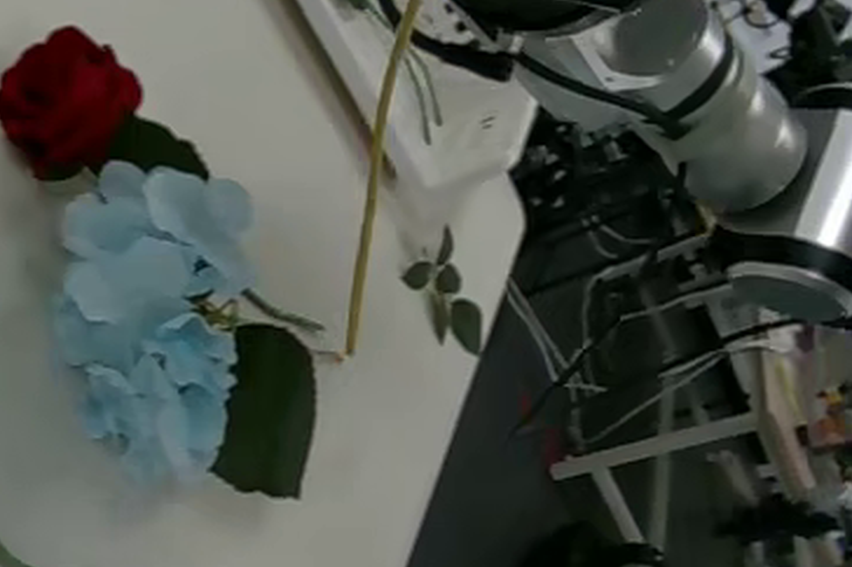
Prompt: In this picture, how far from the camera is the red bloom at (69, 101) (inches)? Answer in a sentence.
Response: The red bloom at (69, 101) sits 18.9 inches from the camera.

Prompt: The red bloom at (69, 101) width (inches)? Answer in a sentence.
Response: The breadth of the red bloom at (69, 101) is about 2.9 inches.

